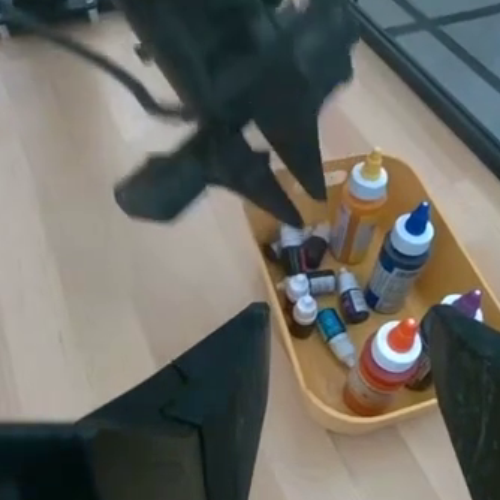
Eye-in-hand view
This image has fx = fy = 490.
Prompt: To put the large orange bottle at 364,187 at the image centre by sliding the object itself, should it move right or left?
Response: left

Prompt: If I push the tray at 451,274 from its left side, will it move away from the centre or toward the centre of the photo?
Response: away from the centre

